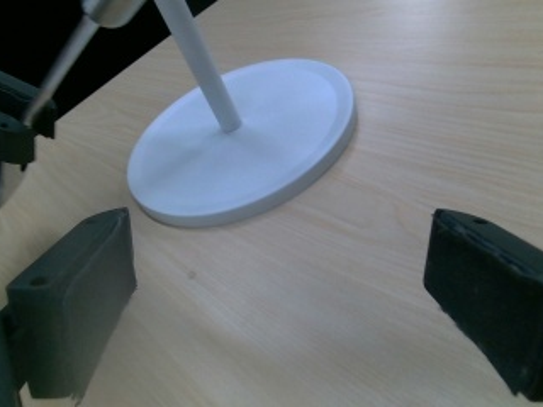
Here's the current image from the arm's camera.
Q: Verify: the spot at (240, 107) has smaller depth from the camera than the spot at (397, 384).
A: nope
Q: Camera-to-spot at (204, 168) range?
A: Approximately 0.295 meters.
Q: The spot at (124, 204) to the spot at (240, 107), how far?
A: Approximately 0.137 meters.
